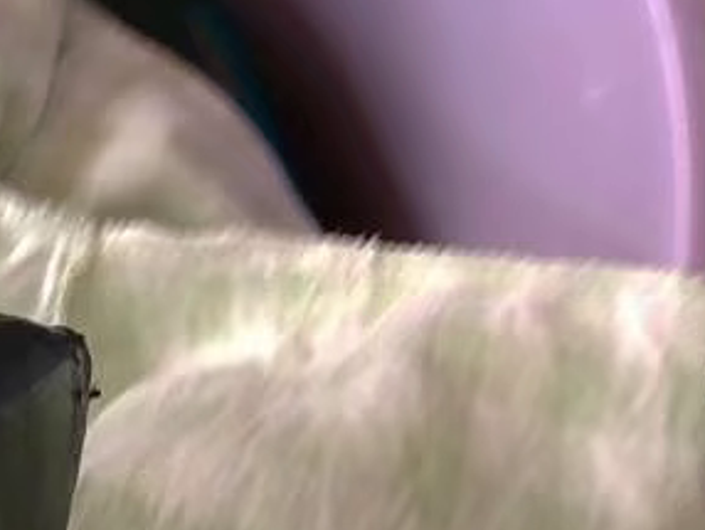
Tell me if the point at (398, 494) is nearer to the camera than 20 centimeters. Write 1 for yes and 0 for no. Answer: 1
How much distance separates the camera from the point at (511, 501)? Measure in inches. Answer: 5.0 inches
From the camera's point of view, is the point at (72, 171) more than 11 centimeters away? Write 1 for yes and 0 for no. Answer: 1
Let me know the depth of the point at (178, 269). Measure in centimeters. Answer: 17.6 centimeters
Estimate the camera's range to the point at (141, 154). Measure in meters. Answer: 0.227 meters
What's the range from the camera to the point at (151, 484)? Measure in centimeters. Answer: 12.1 centimeters
